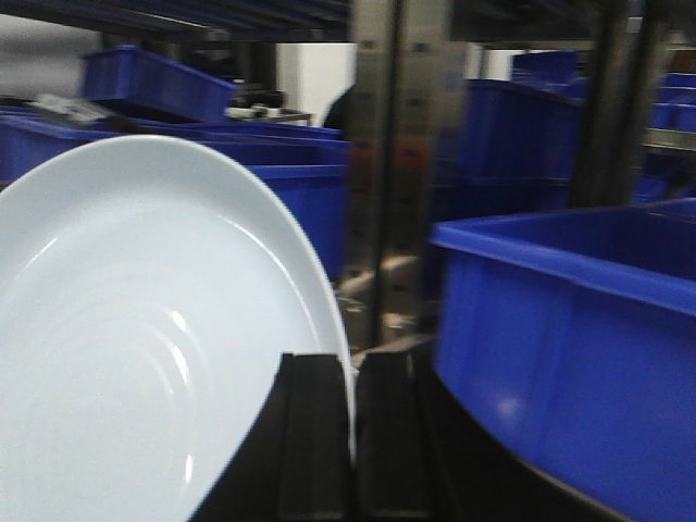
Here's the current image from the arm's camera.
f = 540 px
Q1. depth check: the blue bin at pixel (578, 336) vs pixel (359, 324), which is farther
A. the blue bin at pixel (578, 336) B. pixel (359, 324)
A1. B. pixel (359, 324)

